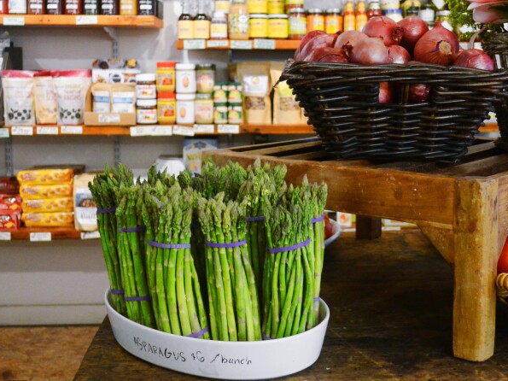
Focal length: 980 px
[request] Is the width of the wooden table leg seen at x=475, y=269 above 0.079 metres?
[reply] No
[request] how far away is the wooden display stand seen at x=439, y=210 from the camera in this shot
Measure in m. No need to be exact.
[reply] 1.4 metres
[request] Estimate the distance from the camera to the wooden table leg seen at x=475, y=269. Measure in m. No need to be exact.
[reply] 1.4 metres
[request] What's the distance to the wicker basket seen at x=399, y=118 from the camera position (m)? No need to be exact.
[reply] 1.5 metres
